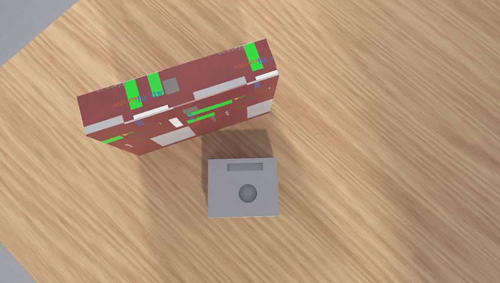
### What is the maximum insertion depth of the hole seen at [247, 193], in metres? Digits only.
0.014

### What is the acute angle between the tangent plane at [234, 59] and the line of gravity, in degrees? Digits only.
90

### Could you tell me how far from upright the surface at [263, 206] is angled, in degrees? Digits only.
90

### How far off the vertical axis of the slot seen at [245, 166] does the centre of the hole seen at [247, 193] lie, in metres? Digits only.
0.026

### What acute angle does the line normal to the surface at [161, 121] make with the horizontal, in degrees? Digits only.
0

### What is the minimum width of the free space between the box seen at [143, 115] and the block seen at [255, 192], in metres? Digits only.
0.031

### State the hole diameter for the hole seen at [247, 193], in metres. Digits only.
0.018

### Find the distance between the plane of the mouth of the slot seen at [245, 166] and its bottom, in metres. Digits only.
0.006

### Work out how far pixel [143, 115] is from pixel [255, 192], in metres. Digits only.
0.140

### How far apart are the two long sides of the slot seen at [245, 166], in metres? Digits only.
0.008

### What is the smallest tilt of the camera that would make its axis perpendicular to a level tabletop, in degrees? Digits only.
11

